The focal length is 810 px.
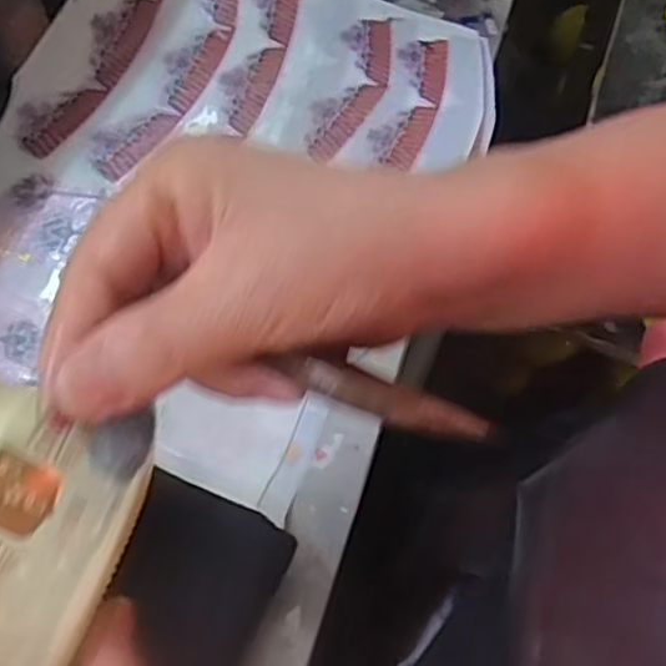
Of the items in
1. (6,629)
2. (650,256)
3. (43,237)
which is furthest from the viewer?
(43,237)

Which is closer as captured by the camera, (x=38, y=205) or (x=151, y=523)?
(x=151, y=523)

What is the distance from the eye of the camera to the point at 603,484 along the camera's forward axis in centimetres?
26.5

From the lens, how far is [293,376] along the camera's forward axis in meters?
0.219

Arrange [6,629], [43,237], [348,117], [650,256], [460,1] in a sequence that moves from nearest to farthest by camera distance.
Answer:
[6,629] < [650,256] < [43,237] < [348,117] < [460,1]

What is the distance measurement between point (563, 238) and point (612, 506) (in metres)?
0.088

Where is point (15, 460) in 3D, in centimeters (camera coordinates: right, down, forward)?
(-8.0, 3.1, 20.6)

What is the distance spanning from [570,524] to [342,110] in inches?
13.10

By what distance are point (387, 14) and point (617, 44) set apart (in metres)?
0.246

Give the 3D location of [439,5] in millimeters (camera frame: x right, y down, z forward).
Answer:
(78, -242, 577)

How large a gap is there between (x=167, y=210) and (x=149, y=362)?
0.139ft

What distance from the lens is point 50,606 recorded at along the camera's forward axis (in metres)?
0.211

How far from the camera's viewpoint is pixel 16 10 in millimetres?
456

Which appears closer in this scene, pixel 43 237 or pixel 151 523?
pixel 151 523

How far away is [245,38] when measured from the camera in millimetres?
536

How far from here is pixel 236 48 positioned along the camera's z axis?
53.2cm

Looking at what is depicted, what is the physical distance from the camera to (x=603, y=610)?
0.243 m

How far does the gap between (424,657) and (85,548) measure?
20.4cm

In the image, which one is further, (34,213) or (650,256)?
(34,213)

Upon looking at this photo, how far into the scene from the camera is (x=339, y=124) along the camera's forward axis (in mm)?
513

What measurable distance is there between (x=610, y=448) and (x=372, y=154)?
0.280 m

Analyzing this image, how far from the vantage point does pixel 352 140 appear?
50.6 centimetres

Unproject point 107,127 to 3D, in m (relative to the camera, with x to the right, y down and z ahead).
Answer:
(-0.139, -0.127, 0.490)
